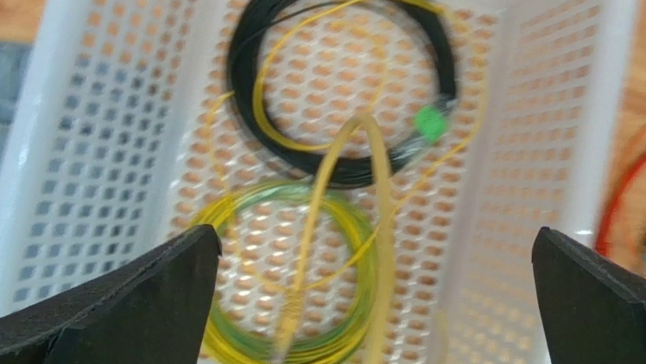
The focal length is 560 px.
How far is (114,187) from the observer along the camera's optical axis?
1.059ft

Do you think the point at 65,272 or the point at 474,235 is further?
the point at 474,235

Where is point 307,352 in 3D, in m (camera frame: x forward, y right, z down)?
(0.341, -0.008, 0.102)

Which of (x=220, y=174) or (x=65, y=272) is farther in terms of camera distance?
(x=220, y=174)

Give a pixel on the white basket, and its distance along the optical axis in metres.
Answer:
(583, 50), 0.265 metres

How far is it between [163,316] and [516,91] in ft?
0.876

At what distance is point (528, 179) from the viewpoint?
0.288m

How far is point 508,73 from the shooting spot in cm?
33.7

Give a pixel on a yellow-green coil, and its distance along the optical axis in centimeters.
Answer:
(291, 355), 34.3 centimeters

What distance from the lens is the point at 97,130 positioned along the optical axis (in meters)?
0.301

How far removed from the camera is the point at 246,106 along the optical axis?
1.140ft

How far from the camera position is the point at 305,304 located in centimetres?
35.3

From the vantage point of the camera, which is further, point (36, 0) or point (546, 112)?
point (36, 0)

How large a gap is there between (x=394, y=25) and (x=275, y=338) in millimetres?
209

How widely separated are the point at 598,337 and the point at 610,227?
0.920ft

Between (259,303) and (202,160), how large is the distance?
96mm

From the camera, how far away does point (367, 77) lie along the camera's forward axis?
35.7cm

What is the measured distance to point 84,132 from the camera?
0.968 ft

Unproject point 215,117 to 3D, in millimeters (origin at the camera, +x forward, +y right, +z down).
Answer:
(362, -67, -41)
